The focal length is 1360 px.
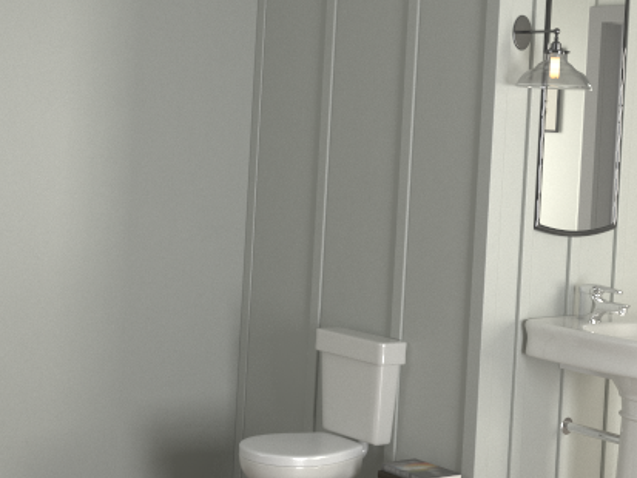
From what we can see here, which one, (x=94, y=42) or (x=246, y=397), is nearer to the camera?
(x=94, y=42)

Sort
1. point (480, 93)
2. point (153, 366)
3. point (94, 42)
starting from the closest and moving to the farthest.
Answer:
point (480, 93)
point (94, 42)
point (153, 366)

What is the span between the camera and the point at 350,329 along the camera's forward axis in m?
4.82

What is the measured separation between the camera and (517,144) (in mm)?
4415

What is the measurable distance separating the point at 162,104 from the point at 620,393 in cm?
183

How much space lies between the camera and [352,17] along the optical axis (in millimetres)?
4784

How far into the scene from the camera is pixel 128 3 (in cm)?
475

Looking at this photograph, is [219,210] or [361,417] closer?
[361,417]

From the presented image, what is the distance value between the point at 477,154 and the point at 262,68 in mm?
1104

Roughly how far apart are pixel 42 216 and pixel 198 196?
2.20ft

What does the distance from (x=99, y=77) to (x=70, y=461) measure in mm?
1352

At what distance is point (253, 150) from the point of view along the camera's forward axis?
17.0ft

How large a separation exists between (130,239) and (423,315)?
108 cm

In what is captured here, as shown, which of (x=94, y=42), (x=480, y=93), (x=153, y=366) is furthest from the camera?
(x=153, y=366)

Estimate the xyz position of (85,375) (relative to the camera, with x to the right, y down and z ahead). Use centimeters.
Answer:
(-82, 48, 479)

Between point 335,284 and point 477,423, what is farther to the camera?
point 335,284

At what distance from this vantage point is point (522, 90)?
441 cm

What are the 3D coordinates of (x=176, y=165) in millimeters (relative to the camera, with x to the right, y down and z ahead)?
(-519, -267, 4970)

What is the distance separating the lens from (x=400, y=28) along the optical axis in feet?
15.1

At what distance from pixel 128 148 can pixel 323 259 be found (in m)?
0.80

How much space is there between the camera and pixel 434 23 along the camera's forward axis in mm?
4503

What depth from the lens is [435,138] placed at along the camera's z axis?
4507mm

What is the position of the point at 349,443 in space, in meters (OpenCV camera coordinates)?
(0.09, 0.67, 4.62)
